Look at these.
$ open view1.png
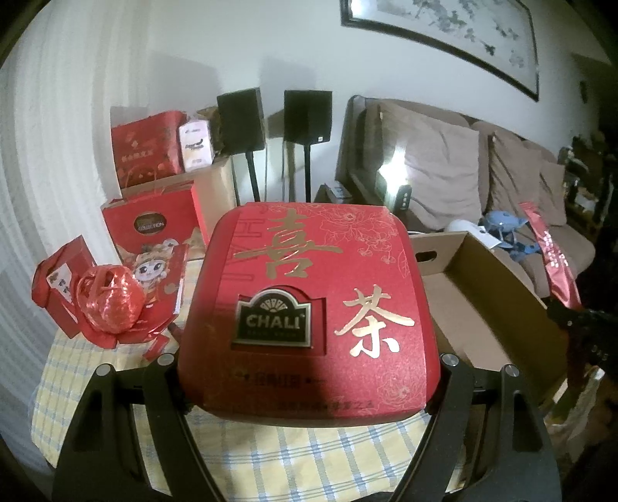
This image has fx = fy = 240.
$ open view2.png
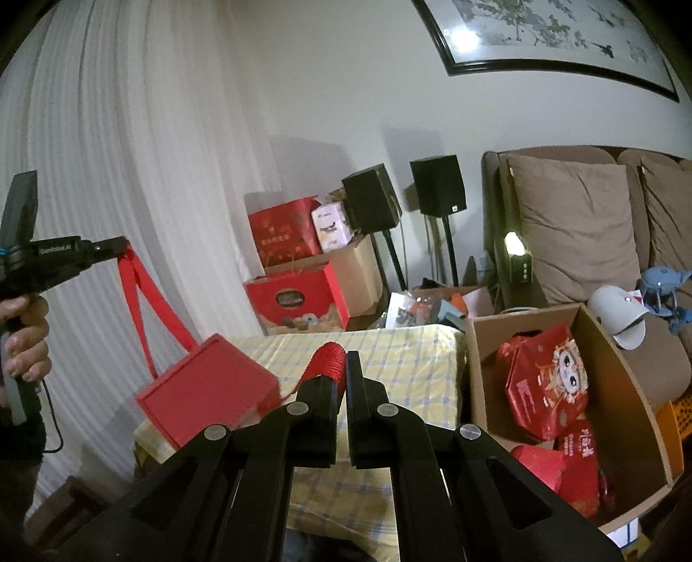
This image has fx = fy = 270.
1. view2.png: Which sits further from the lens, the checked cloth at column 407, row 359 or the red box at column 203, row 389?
It would be the checked cloth.
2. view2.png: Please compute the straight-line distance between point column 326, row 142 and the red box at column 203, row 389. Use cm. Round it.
Roughly 121 centimetres.
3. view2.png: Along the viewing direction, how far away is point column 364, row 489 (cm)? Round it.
Its depth is about 24 centimetres.
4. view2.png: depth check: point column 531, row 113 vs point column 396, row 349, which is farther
That's point column 531, row 113.
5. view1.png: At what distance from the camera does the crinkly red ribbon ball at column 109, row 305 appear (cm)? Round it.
23 centimetres from the camera.
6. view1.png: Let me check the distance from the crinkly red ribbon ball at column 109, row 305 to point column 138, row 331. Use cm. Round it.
Looks like 6 centimetres.
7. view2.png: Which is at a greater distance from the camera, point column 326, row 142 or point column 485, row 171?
The more distant is point column 326, row 142.
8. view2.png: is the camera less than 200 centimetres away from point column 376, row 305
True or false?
True.
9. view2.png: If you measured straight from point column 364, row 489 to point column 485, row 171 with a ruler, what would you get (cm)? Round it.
I'd say 116 centimetres.
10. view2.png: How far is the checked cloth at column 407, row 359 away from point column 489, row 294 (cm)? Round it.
Just about 52 centimetres.
